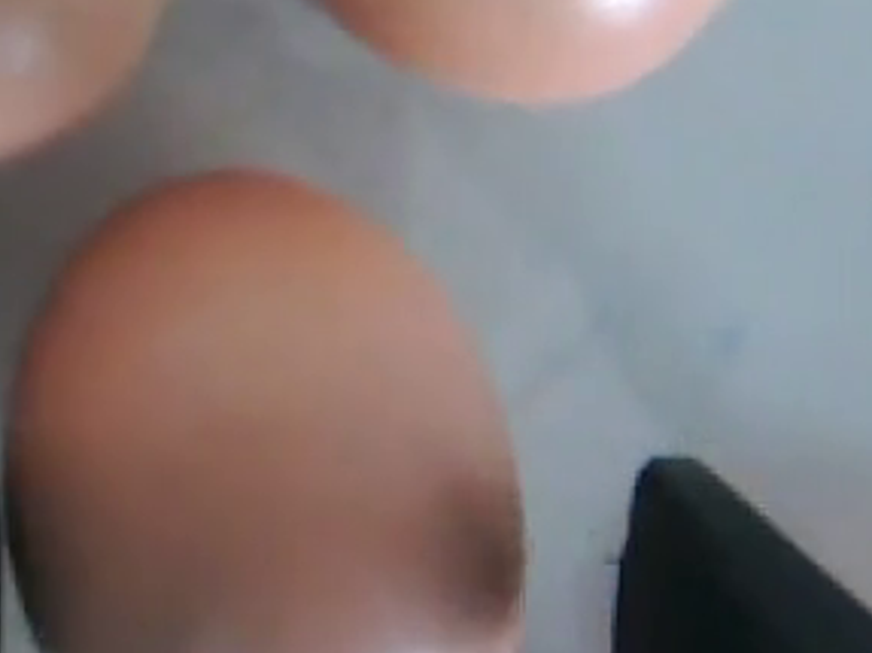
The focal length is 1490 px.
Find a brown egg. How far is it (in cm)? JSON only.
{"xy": [265, 529], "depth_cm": 10.4}
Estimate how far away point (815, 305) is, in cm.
17.3
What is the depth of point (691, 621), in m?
0.101
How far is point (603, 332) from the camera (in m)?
0.165
